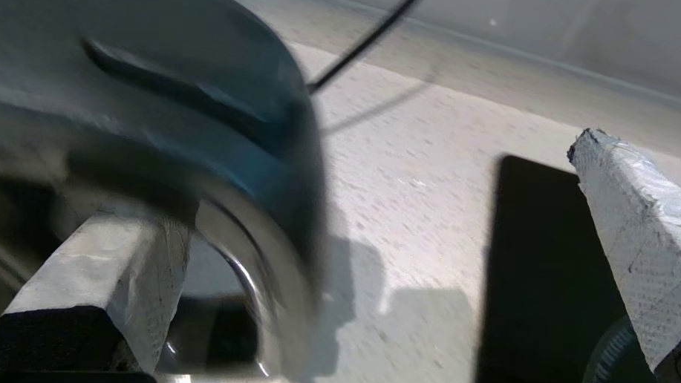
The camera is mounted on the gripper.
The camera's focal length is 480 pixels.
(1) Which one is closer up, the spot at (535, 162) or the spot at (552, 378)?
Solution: the spot at (552, 378)
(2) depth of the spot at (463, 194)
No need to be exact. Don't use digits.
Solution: thirty-five centimetres
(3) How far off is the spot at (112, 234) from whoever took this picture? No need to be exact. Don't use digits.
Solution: nine centimetres
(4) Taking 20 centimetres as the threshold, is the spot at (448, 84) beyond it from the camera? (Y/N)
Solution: Y
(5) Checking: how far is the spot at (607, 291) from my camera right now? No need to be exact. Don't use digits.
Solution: thirty-two centimetres
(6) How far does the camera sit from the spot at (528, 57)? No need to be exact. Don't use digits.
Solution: thirty-eight centimetres
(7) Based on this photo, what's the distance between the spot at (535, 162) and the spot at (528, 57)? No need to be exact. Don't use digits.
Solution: eight centimetres
